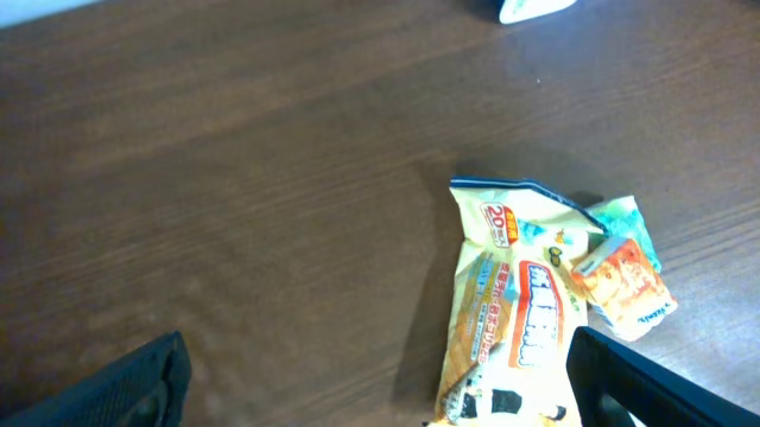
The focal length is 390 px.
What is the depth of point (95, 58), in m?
0.347
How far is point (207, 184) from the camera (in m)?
0.344
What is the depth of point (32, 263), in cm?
32.7
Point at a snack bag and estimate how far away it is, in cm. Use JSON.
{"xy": [518, 312], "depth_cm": 29.3}
